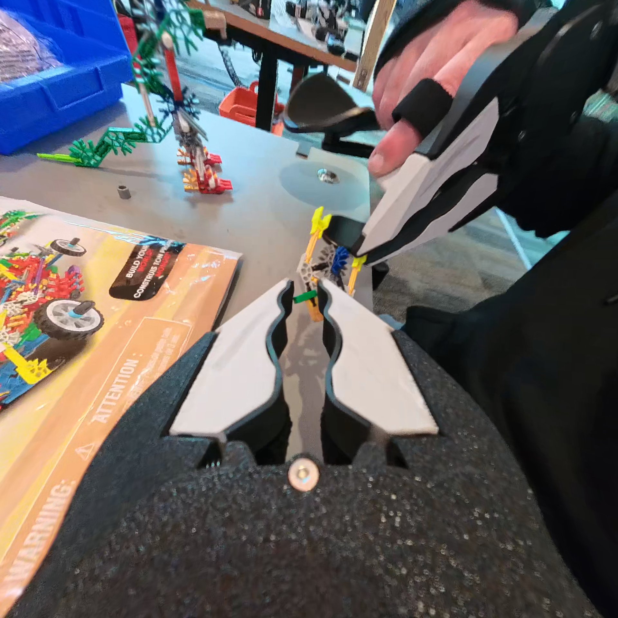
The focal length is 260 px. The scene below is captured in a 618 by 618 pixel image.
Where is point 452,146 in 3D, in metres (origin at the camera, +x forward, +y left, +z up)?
(0.136, -0.075, 0.085)

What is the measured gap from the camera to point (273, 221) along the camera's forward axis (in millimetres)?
292

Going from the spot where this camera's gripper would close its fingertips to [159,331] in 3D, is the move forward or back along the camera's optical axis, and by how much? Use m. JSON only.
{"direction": "forward", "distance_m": 0.019}

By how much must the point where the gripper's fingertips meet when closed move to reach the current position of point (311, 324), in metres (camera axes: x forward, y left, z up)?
(0.075, -0.002, -0.029)

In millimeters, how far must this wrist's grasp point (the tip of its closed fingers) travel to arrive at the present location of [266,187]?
229

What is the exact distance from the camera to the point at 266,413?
0.222ft

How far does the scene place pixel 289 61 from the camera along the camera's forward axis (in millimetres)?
1124

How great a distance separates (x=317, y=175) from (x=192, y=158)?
0.539ft

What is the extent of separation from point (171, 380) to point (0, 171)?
32.3 centimetres

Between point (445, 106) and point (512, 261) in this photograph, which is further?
point (512, 261)

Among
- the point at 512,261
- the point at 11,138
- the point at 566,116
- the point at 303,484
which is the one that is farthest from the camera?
the point at 512,261

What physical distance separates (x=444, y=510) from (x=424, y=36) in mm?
238

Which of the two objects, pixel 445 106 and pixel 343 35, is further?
pixel 343 35

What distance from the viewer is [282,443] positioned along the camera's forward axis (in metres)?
0.168

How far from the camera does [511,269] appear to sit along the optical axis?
5.728ft

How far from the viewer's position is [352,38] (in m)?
1.328

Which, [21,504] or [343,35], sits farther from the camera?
[343,35]

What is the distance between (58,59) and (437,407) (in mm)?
535

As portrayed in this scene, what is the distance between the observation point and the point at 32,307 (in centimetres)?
16.9

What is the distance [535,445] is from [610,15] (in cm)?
24.7

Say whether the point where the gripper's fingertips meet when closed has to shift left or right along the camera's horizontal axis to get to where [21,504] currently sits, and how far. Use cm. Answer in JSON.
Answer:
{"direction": "left", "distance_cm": 12.4}

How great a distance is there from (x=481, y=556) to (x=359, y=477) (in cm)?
2.1

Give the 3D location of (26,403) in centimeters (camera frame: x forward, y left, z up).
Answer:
(13.5, 14.8, -4.9)

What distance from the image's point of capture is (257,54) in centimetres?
152.3

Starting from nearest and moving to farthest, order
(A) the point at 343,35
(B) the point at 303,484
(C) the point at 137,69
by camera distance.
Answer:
(B) the point at 303,484
(C) the point at 137,69
(A) the point at 343,35

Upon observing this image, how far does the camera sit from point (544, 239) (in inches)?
82.88

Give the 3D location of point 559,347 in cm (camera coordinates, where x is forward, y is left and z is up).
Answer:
(20.2, -19.5, -3.0)
